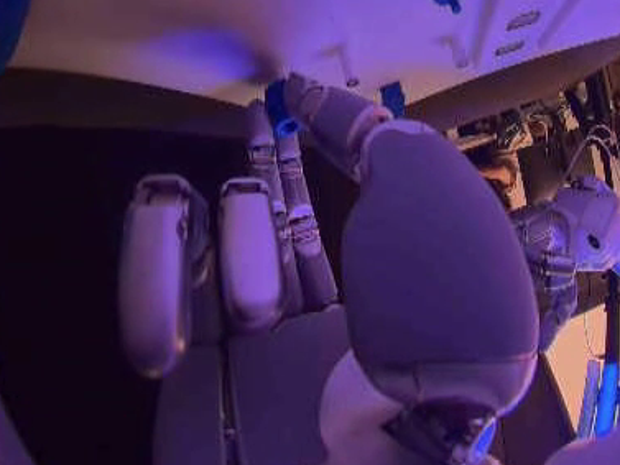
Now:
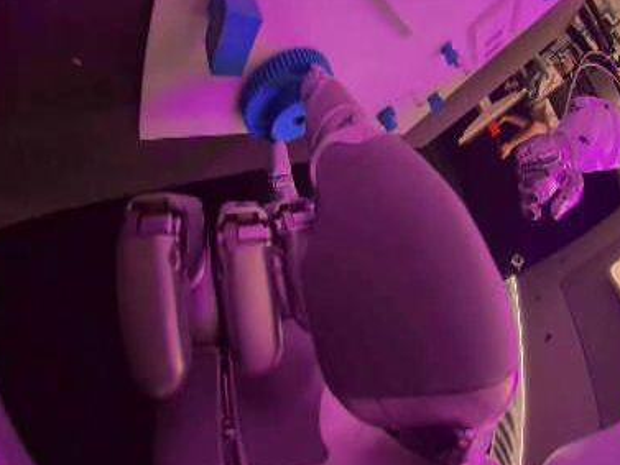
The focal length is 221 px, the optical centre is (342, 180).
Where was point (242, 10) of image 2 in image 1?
moved
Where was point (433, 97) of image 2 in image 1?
[389, 88]
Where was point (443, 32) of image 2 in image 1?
out of view
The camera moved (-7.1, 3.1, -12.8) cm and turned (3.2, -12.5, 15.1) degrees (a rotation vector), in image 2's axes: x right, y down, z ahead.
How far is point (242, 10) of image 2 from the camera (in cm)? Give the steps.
In image 1: it moved, so can't triangulate
Estimated depth ≈ 5.5 cm
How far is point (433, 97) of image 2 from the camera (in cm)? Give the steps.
In image 1: (389, 88)
Lens distortion: too large to triangulate
Estimated depth ≈ 29.3 cm
